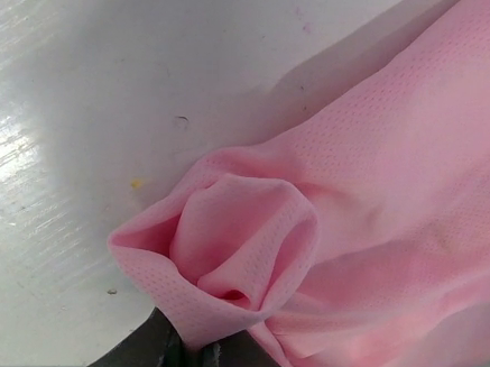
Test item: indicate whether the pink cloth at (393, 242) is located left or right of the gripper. Right
